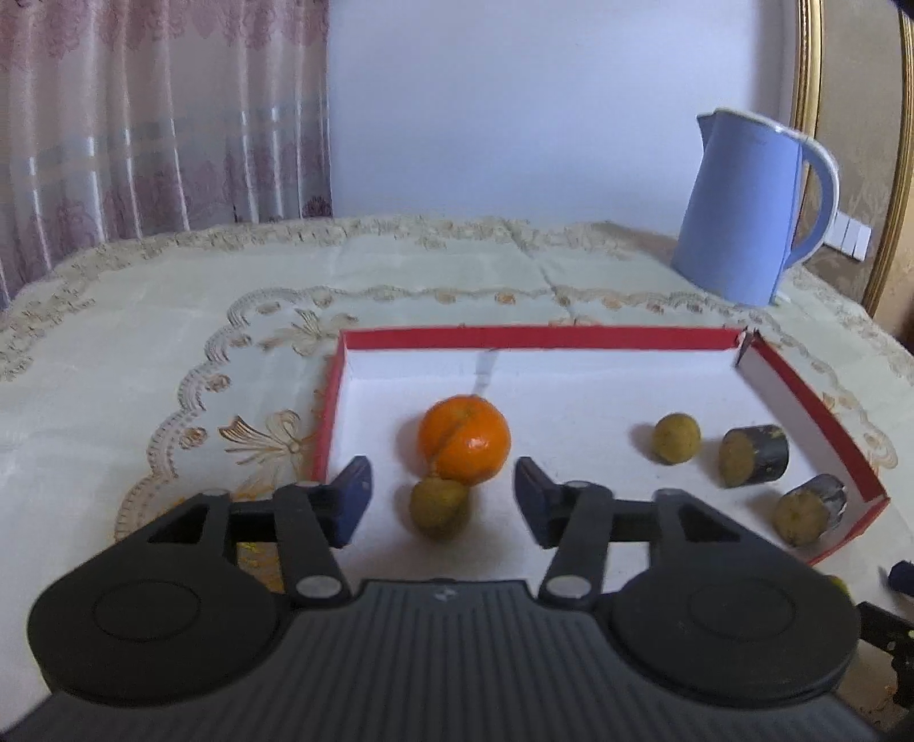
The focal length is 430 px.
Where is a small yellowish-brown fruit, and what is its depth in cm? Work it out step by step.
Position in the image: (439, 503)
Endpoints: (409, 503), (469, 513)
Apparent size = √((469 − 409)² + (513 − 503)²) = 61 px
Physical size ≈ 2.5 cm
Distance from the camera = focal length × physical size ÷ apparent size = 430 × 2.5 ÷ 61 = 17.6 cm
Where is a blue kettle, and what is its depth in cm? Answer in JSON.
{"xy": [737, 230], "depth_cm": 39.0}
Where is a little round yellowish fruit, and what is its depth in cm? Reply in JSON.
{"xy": [677, 434], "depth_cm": 20.3}
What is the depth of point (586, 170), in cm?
96.0
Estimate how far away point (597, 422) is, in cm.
23.9
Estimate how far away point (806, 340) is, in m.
0.360
